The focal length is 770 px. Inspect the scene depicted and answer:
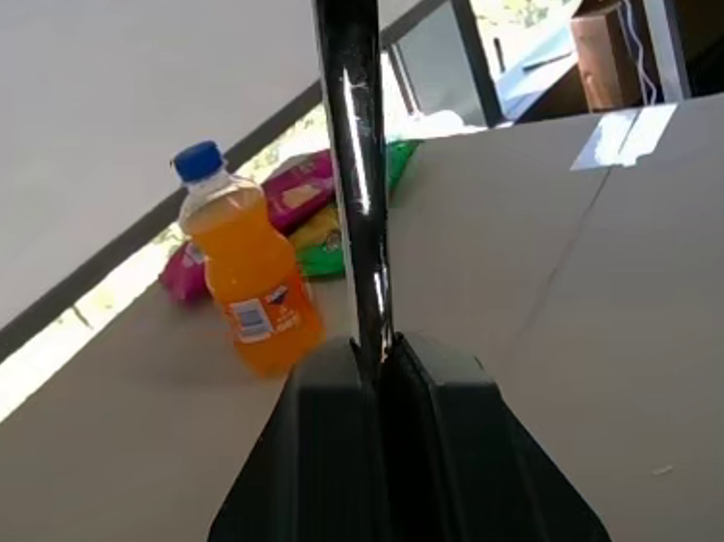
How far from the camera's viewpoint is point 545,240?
55.8 cm

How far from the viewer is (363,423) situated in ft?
0.240

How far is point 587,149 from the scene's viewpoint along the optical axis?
65.7 centimetres

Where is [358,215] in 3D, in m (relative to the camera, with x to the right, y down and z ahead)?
(-0.001, -0.007, 0.097)

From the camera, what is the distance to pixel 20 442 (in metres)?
0.594

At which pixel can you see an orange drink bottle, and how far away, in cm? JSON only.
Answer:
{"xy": [251, 272], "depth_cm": 50.5}

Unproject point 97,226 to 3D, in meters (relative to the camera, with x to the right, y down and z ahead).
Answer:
(-0.313, -0.053, 0.885)

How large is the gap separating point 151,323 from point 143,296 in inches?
2.85

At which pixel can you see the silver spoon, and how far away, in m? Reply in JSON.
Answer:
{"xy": [354, 205], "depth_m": 0.098}

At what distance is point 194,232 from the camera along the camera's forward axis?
0.497m

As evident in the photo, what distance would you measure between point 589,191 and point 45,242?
0.578m

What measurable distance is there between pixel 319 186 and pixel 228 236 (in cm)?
22.7

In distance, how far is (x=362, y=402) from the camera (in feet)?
0.251

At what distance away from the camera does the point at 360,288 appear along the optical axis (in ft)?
0.314

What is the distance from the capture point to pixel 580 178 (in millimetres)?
619
